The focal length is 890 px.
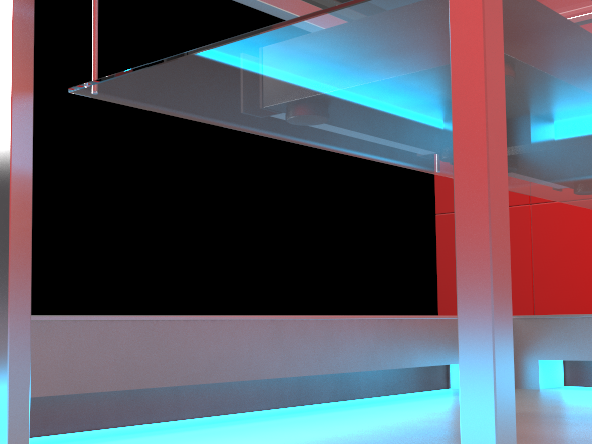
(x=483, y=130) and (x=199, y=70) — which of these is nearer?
(x=483, y=130)

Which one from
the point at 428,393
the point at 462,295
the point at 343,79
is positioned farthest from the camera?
the point at 428,393

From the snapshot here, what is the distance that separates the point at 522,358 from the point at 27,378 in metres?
2.42

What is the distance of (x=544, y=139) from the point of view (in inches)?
48.1

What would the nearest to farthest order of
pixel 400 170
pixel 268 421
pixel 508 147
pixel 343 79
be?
pixel 343 79 < pixel 508 147 < pixel 268 421 < pixel 400 170

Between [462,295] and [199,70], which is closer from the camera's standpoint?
[462,295]

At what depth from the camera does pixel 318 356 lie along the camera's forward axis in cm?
228

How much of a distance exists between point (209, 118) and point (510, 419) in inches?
25.6

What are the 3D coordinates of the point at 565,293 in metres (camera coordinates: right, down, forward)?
(1.16, 0.31, 3.79)

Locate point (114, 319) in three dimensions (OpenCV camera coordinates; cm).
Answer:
(-37, 20, 181)

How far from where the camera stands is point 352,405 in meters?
2.50

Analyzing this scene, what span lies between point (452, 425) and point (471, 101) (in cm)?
152

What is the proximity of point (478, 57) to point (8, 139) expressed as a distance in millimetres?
526

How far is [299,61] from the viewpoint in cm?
85

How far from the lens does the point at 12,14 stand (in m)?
0.90

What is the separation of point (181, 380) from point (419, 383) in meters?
1.25

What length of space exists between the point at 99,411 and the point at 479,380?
5.31ft

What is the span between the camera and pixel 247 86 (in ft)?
3.09

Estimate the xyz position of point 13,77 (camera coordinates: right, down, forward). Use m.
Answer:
(-0.28, -0.14, 0.89)

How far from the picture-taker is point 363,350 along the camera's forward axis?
243cm

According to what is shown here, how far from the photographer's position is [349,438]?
1756 millimetres

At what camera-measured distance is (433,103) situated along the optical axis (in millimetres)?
1019

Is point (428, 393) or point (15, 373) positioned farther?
point (428, 393)
